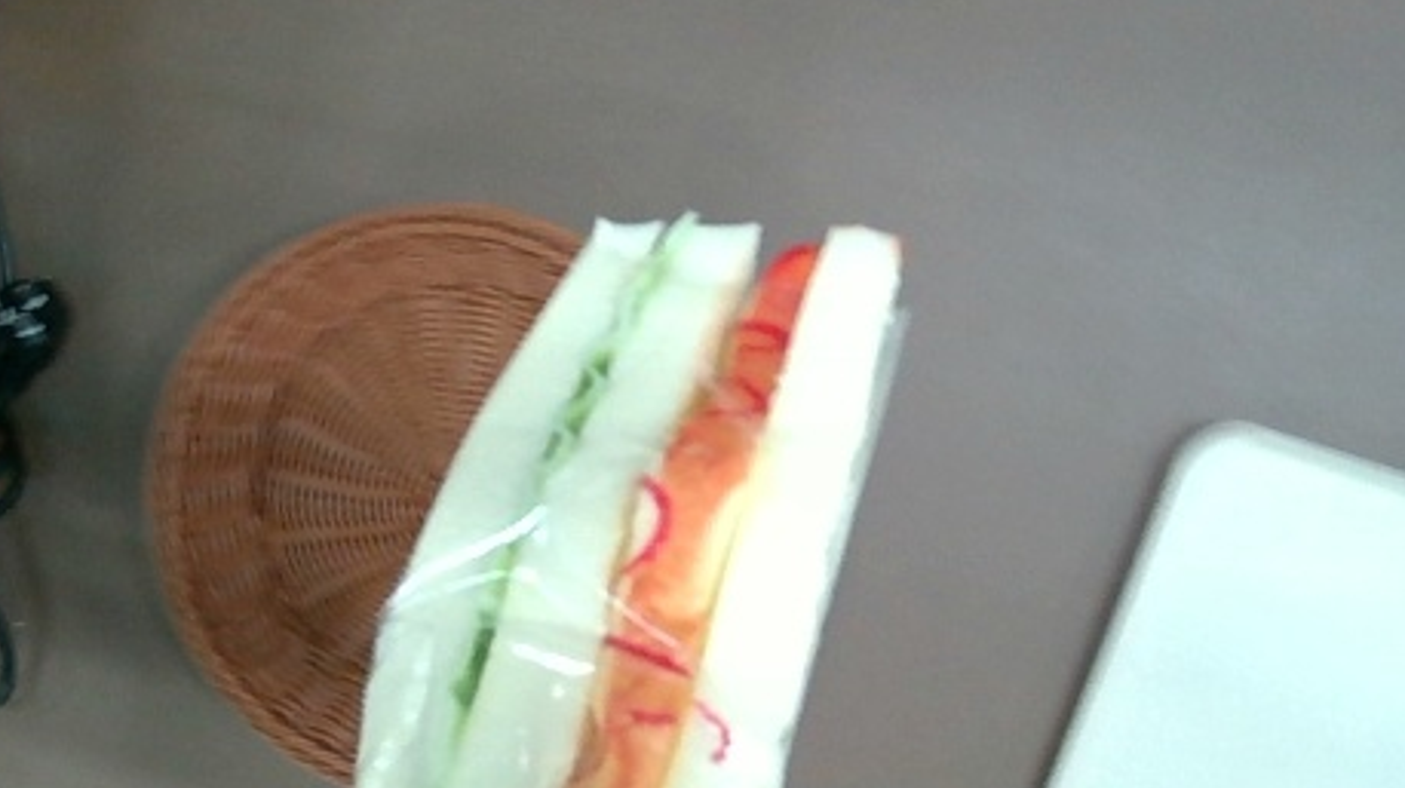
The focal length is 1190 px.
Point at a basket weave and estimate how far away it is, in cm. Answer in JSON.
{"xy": [320, 397], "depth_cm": 59.8}
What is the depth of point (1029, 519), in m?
0.613
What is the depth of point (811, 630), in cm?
14.9
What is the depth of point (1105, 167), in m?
0.579
